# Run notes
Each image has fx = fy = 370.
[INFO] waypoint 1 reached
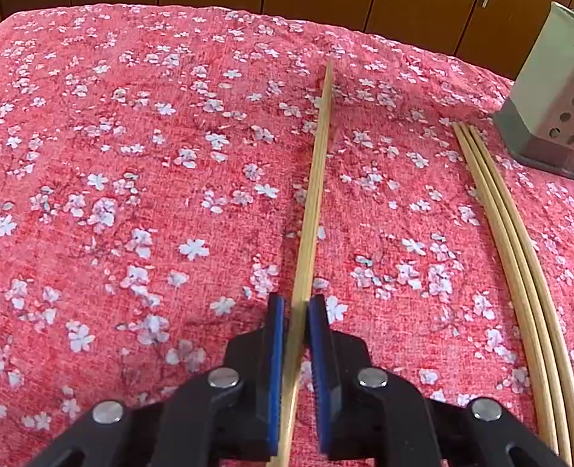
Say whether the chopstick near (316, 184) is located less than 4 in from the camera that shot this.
Nope
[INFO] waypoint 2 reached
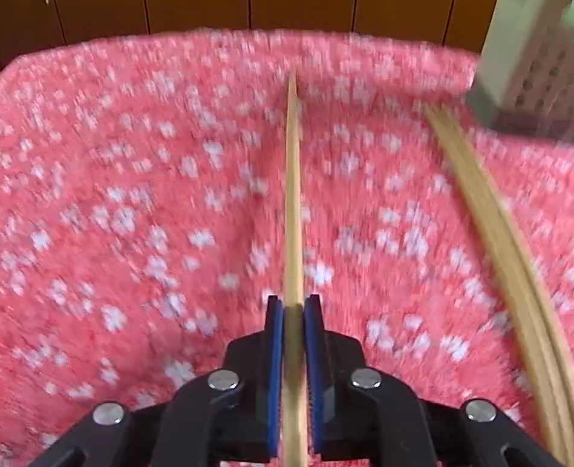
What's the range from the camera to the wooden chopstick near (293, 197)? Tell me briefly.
6.3 in, roughly.
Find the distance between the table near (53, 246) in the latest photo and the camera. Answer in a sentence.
Its depth is about 6.6 in.
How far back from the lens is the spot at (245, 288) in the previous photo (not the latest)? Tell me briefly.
About 5.4 in from the camera.
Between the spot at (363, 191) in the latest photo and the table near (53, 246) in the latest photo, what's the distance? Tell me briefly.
Around 6.6 in, point to point.
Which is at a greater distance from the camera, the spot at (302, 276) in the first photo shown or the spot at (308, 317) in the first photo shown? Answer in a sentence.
The spot at (302, 276) in the first photo shown is the more distant one.
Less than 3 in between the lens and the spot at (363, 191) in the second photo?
Nope
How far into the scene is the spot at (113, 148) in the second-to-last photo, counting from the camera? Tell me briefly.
About 6.7 in.
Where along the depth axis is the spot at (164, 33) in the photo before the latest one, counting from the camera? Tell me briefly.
9.7 in.
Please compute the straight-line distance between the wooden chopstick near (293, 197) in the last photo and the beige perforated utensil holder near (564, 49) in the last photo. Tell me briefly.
Around 8.5 in, point to point.
